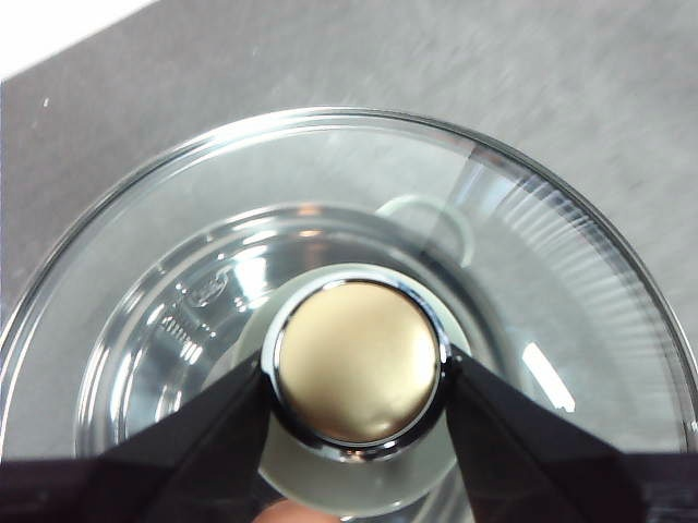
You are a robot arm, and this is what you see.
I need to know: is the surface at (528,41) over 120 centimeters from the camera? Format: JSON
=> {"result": false}
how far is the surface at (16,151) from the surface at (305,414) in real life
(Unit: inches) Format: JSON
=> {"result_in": 20.4}
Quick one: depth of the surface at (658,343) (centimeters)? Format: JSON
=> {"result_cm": 19.2}
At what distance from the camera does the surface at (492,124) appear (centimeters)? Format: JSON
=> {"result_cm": 53.2}
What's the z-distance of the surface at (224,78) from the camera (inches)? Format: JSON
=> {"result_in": 21.2}
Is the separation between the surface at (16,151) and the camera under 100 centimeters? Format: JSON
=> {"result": true}
